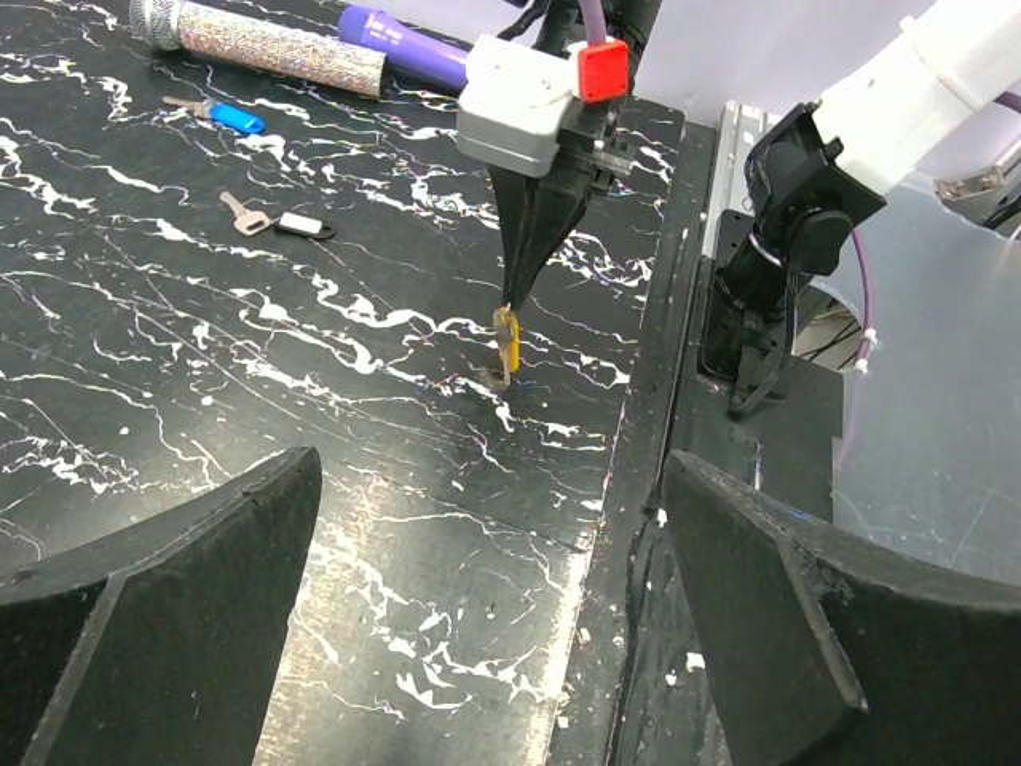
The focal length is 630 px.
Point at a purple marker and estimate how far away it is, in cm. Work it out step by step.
Pixel: (417, 55)
Opposite edges: (395, 67), (412, 31)
Size in pixels = √((412 - 395)² + (67 - 31)²) = 40 px
True size ≈ 3.7 cm
Depth = focal length × true size / size in pixels = 630 × 3.7 / 40 = 58.3 cm
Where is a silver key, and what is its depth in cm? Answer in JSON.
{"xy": [249, 222], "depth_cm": 47.8}
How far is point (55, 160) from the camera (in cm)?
48.3
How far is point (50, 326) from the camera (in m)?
0.402
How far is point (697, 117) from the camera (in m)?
0.704
